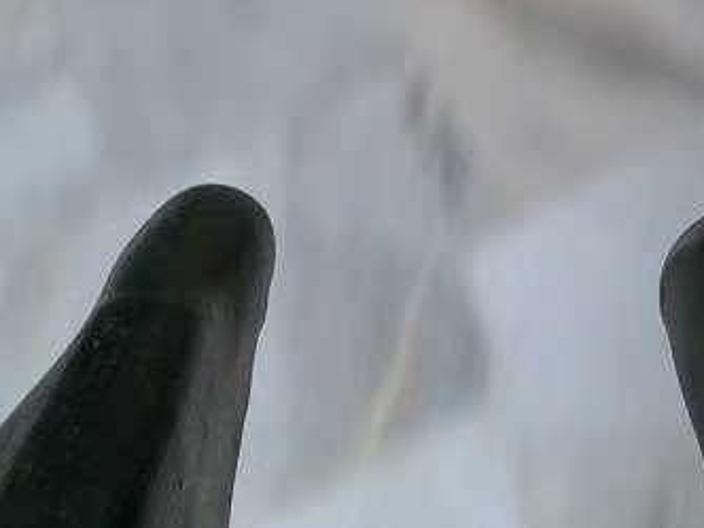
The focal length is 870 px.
Prompt: Estimate how far from the lens pixel (497, 164) is. Answer in mm. Return JSON.
Response: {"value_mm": 775}

Prompt: Estimate how far from the lens pixel (223, 107) is. Answer in mm. Return JSON.
Response: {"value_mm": 853}

Prompt: Estimate how far from the lens pixel (435, 376) is. Answer in mm. Return JSON.
Response: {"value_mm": 712}

Prompt: Estimate how far from the lens pixel (683, 39) is. Answer in mm. Return JSON.
Response: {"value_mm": 785}

Prompt: Estimate how far from the lens pixel (420, 524) is. Answer in mm. Return JSON.
Response: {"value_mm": 674}

Prompt: Estimate how far from the lens pixel (516, 242) is. Answer in mm. Return JSON.
Response: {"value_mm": 744}

Prompt: What's the range from the camera to pixel (9, 179)? Answer in mm. Return JSON.
Response: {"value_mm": 884}

